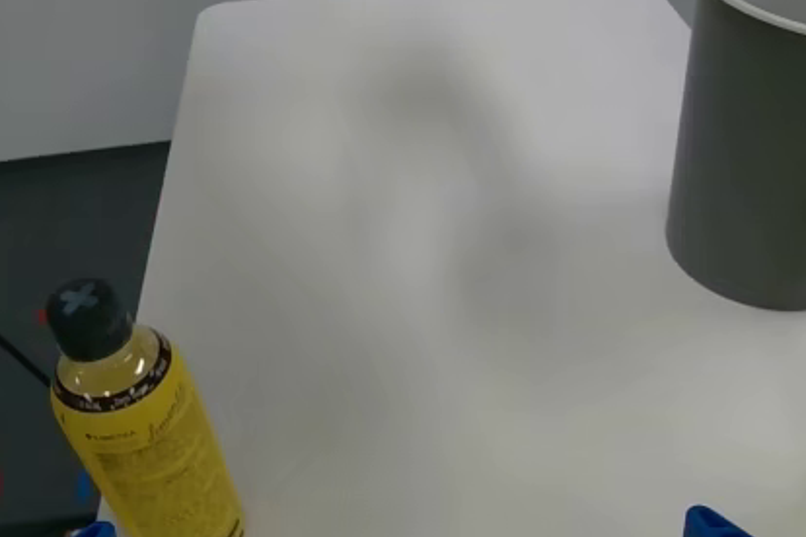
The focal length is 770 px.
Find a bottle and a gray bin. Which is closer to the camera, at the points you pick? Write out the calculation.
Bottle: at (139, 456), depth: about 35.6 cm
Gray bin: at (773, 154), depth: about 48.6 cm
Comparison: 35.6 < 48.6
Closer: bottle
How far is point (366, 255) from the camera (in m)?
0.65
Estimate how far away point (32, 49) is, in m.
1.82
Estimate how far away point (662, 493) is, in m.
0.48
